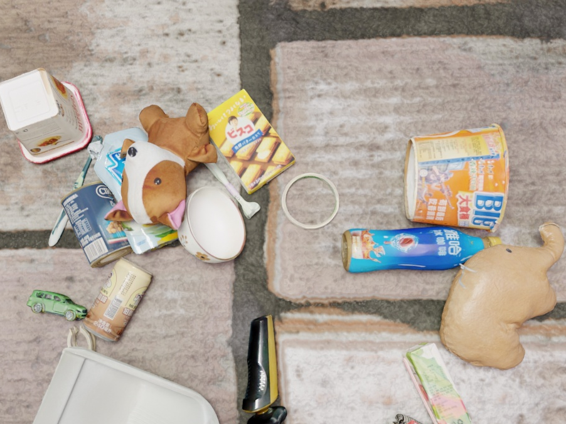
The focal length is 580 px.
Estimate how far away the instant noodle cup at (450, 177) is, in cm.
80.6
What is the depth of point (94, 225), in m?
0.82
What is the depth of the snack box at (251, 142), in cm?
88.6
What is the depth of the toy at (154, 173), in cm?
80.6
